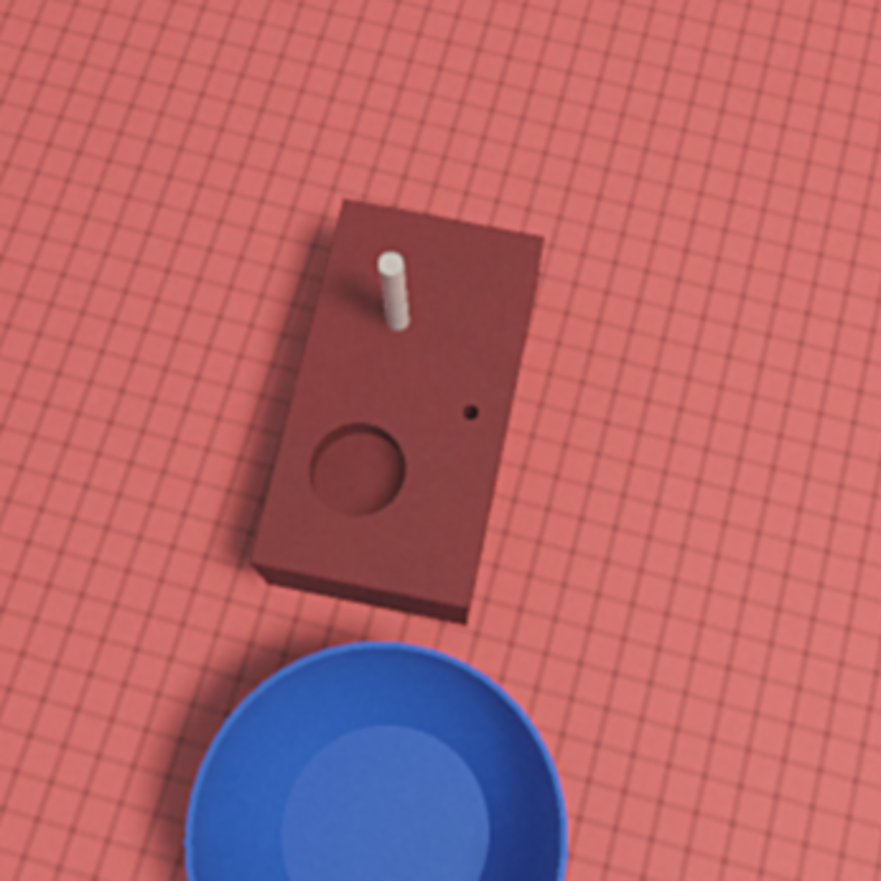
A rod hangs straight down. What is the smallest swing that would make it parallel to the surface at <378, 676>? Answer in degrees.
About 25 deg
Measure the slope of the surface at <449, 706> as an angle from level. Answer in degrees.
About 59 deg
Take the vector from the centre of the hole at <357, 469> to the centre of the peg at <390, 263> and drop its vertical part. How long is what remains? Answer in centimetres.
About 4.1 centimetres
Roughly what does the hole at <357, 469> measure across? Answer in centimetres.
About 2.4 centimetres
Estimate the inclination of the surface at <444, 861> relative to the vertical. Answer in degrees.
About 90 deg
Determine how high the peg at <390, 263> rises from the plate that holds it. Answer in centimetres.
About 3.6 centimetres
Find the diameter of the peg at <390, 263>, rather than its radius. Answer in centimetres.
About 0.6 centimetres
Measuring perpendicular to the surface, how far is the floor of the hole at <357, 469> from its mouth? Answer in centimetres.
About 1.0 centimetres
